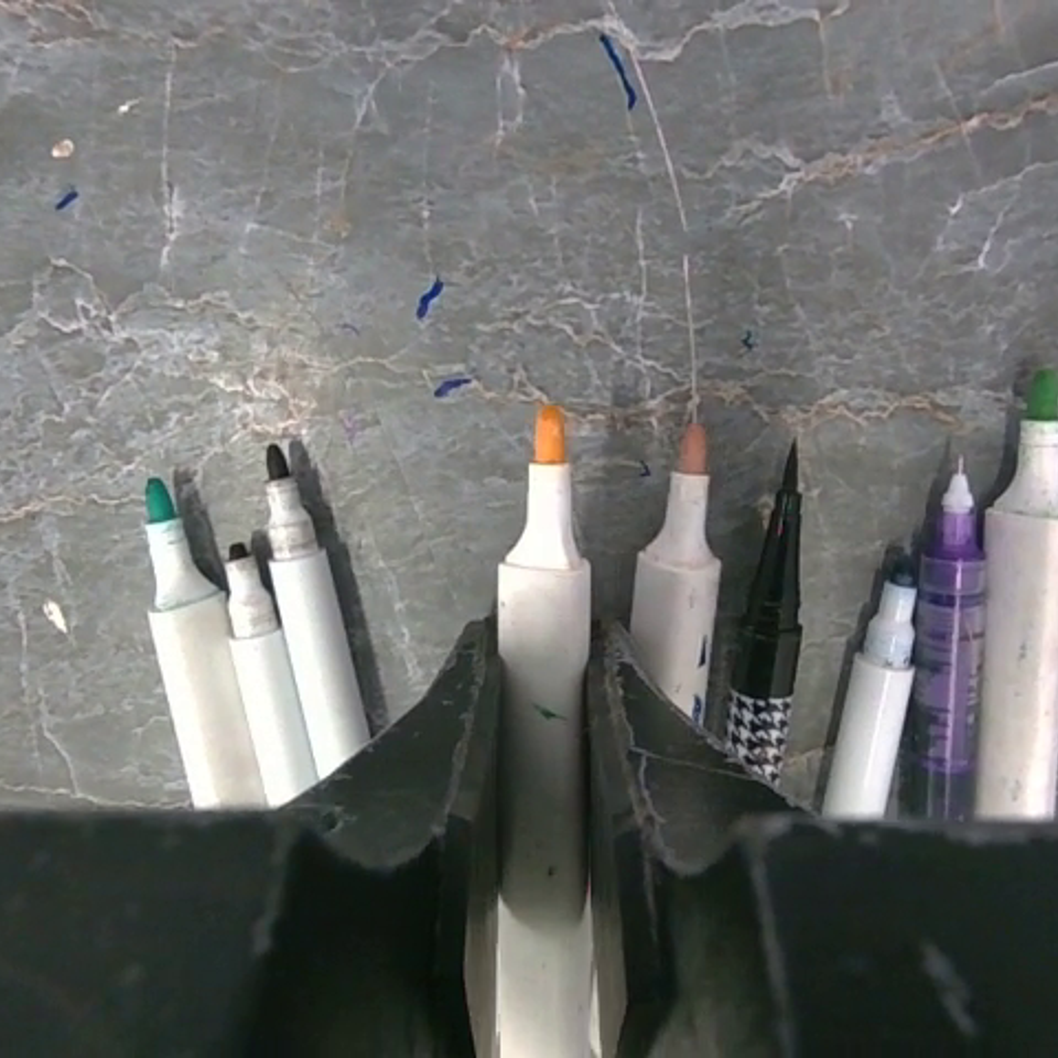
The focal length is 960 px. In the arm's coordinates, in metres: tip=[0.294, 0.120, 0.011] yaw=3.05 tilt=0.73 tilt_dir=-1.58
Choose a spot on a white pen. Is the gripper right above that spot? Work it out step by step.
White pen: at (677, 567)
Where the gripper would land: (551, 632)
Offset right in the image ≈ 0.020 m
Offset up in the image ≈ 0.013 m
Image right, in the arm's axes = (cos(yaw), sin(yaw)) = (cos(3.05), sin(3.05)) = (-0.996, 0.091)
Image up, in the arm's axes = (-sin(yaw), cos(yaw)) = (-0.091, -0.996)
Move = offset right × image right + offset up × image up = 0.020 × (-0.996, 0.091) + 0.013 × (-0.091, -0.996) = (-0.021, -0.011) m
New position = tip + move = (0.294, 0.120) + (-0.021, -0.011) = (0.273, 0.109) m
Distance to move = √((-0.021)² + (-0.011)²) = 0.024 m
Lined up (within 0.02 m)? 0.024 ≥ 0.02, so no
